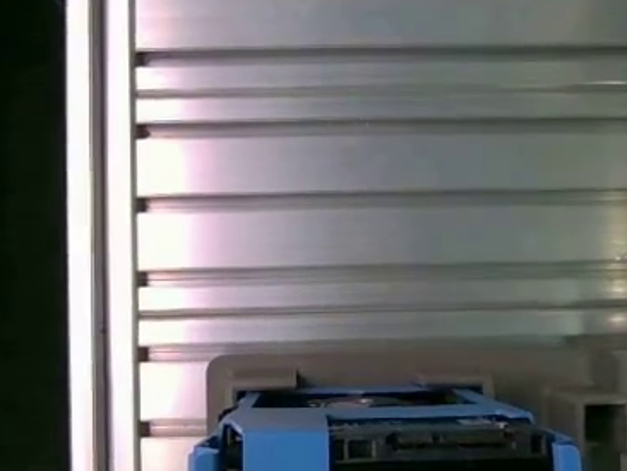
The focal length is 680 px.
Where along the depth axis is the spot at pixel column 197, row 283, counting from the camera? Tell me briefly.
Estimated at 36.2 centimeters.
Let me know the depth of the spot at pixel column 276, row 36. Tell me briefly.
37.6 centimeters from the camera.
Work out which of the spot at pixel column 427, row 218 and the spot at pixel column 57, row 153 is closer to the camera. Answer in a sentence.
That's the spot at pixel column 427, row 218.
